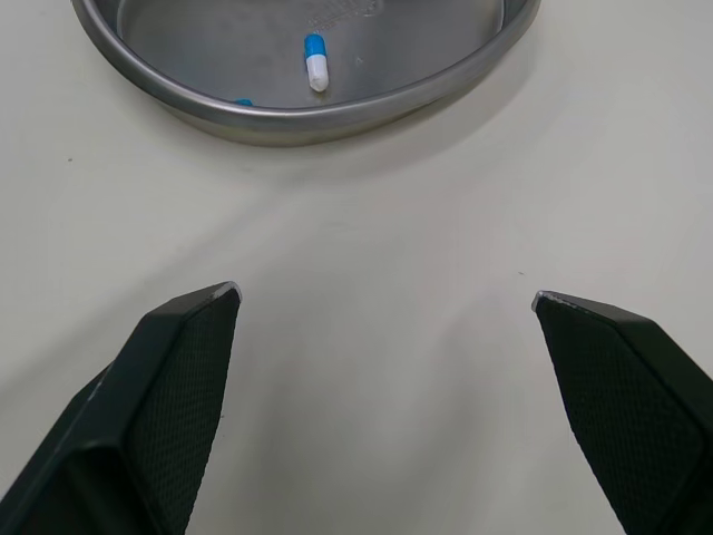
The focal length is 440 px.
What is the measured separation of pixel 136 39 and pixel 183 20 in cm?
1.9

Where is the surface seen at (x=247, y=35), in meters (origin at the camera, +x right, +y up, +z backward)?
(-0.042, 0.091, -0.166)

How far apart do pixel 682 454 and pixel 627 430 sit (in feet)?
0.035

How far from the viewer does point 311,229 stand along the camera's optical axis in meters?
0.144

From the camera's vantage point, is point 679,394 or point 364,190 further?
point 364,190

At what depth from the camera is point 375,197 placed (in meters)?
0.152

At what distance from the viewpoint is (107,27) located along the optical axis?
0.130 metres

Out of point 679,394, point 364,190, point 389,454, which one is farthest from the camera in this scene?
point 364,190

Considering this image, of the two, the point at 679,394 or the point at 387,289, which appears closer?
the point at 679,394

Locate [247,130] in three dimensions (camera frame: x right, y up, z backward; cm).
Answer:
(-3.2, 4.0, -12.6)

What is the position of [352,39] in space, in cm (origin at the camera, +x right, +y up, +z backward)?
(-0.2, 9.3, -17.4)

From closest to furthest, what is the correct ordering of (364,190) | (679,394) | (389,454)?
(679,394) < (389,454) < (364,190)

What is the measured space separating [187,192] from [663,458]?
13.9 cm

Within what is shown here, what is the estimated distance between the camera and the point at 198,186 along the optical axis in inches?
5.67

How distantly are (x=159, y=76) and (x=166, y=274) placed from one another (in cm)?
5.7

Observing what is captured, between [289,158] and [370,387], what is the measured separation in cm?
8.2

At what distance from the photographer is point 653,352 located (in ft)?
0.220

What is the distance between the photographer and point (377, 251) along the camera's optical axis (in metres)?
0.145

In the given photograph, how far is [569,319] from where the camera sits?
0.088 meters

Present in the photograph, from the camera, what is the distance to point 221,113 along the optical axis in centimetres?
12.2

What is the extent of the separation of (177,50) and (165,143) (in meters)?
0.039

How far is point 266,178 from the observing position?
0.486 feet

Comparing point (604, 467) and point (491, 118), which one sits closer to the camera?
point (604, 467)
